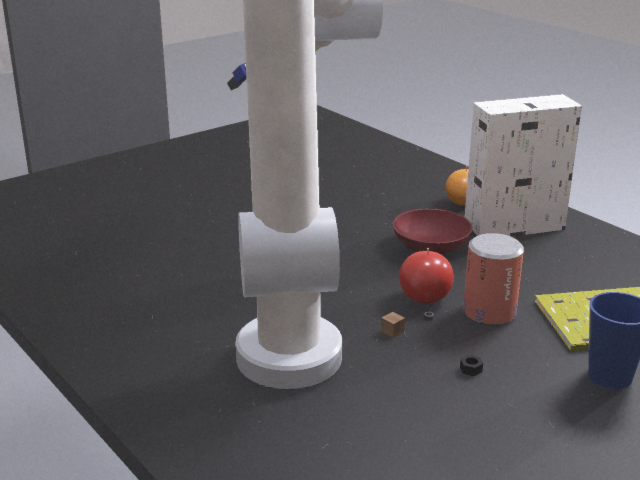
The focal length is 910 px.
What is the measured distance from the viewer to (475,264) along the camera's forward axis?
1.234 m

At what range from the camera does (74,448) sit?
241.9 centimetres

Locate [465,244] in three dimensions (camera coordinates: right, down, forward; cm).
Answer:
(23.7, 0.7, 148.6)

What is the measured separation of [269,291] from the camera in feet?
3.579

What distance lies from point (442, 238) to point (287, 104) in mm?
543

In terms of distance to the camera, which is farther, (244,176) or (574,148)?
(244,176)

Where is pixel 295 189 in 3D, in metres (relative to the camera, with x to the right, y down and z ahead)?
(-0.028, -0.059, 1.059)

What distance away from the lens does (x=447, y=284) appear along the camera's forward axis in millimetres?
1288

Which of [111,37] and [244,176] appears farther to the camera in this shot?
[111,37]

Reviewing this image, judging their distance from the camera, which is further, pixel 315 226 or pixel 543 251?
pixel 543 251

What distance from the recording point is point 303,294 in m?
1.104

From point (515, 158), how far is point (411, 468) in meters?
0.621

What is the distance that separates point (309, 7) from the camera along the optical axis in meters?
1.024

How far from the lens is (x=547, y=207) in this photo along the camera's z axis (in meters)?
1.505

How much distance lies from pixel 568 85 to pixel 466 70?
0.629 metres

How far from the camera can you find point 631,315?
1.145 m

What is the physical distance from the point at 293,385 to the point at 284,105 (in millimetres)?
344
